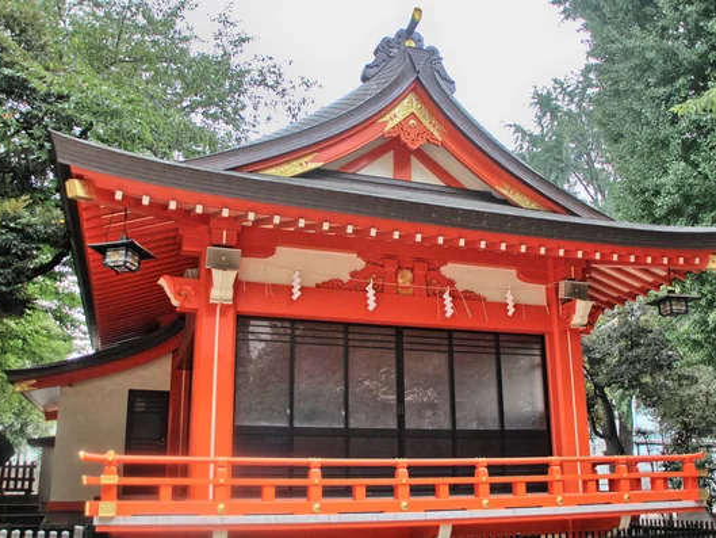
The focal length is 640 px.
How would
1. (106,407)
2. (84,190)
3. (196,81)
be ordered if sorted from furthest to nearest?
(196,81) → (106,407) → (84,190)

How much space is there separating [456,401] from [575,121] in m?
32.0

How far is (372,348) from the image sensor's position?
8819mm

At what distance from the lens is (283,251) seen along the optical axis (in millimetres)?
8432

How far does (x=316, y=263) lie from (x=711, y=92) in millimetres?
5620

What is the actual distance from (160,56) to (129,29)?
4.14 ft

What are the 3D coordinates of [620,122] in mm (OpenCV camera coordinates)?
(6806, -3789, 16435)

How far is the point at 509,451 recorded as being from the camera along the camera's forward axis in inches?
358

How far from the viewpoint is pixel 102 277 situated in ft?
31.8

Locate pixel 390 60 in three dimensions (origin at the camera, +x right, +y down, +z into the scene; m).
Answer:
(0.53, -3.41, 10.42)

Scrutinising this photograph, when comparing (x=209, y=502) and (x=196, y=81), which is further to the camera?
(x=196, y=81)

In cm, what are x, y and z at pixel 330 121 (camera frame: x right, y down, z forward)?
(-39, -212, 914)

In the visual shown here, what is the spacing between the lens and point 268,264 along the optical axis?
836 cm

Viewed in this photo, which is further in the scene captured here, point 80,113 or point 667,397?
point 667,397

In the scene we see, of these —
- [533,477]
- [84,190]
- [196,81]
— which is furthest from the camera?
[196,81]

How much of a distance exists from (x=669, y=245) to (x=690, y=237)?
0.33m

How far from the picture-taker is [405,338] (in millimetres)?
9025

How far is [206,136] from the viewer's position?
1836 centimetres

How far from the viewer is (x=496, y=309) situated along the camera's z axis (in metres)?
9.35

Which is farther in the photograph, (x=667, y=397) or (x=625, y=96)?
(x=667, y=397)

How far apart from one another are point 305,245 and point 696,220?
10.5m

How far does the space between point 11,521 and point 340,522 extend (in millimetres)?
13441

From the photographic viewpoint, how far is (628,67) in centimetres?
1571
